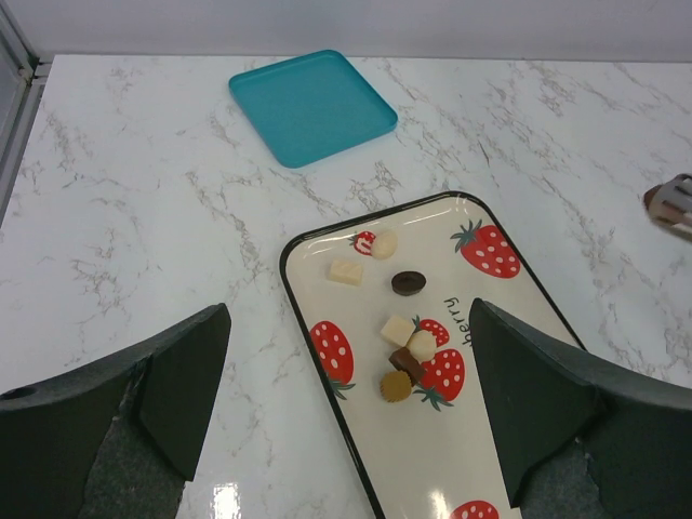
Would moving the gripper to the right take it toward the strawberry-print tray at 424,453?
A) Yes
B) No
A)
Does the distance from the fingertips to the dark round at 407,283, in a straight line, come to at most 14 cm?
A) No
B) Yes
A)
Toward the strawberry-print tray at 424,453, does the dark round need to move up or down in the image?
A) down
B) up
A)
